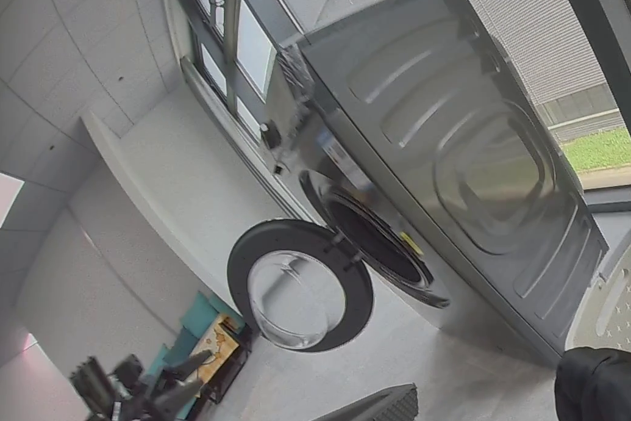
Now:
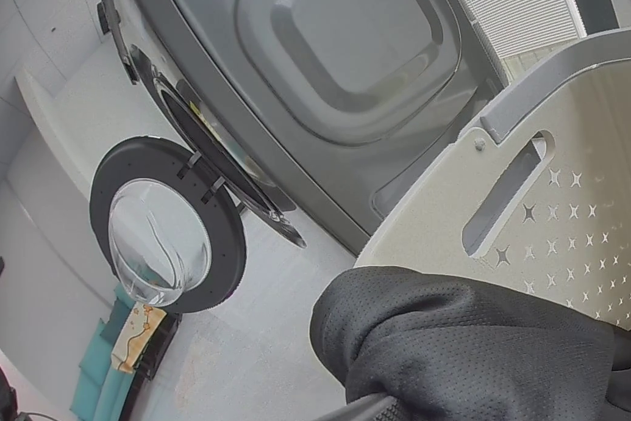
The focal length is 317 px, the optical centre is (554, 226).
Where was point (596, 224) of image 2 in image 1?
out of view
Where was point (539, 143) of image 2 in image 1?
[621, 273]
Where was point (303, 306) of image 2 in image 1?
[402, 345]
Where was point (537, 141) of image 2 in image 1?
[621, 273]
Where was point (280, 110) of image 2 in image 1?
[464, 239]
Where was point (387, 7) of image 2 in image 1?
[512, 160]
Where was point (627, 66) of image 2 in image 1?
out of view
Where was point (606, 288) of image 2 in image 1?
out of view
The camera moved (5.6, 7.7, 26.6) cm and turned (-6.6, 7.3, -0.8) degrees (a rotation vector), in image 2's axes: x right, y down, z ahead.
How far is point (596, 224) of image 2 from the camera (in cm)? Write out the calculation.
Match in image 1: out of view, so can't triangulate
Depth by eye ~ 30.9 cm
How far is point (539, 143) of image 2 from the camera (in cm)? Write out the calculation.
Match in image 1: (621, 273)
Lens distortion: small
Corrected for the turn = (621, 273) rotated by (6.6, -7.3, 0.8) degrees = (579, 236)
Parallax in y = 236 - 143 = 93 px
Pixels from centre = 236 - 226 = 10 px
Depth = (focal length * move down - pixels from centre * move ahead) / parallax = (317 * 7.7 - 10 * 26.6) / 93 = (2440.9 - 266) / 93 = 2174.9 / 93 = 23.4 cm
